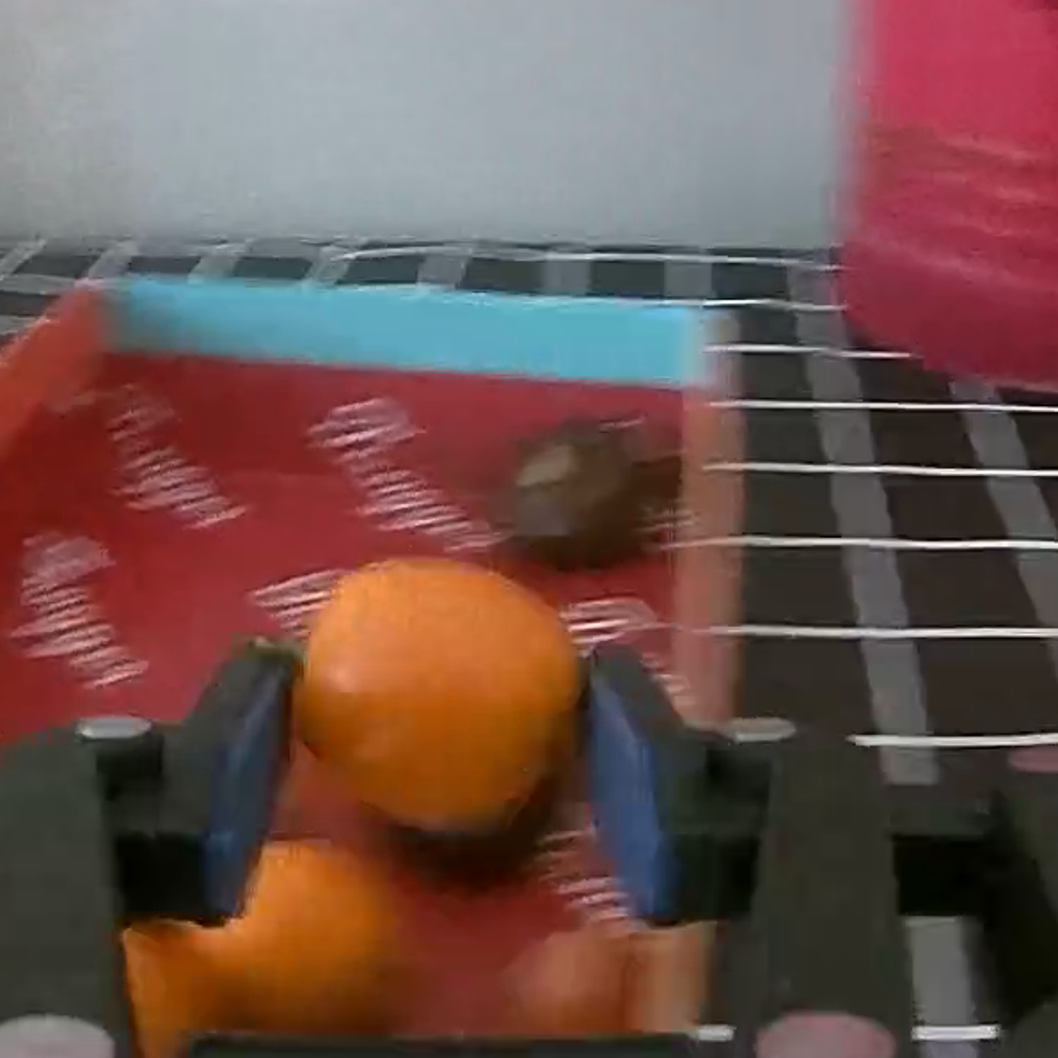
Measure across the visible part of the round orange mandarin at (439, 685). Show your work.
Actual size ~ 3.2 cm
Endpoints: (419, 832), (457, 561)
Size in pixels = sqrt((457 - 419)**2 + (832 - 561)**2) = 274 px
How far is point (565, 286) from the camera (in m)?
0.497
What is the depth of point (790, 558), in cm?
33.0
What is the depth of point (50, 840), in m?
0.082
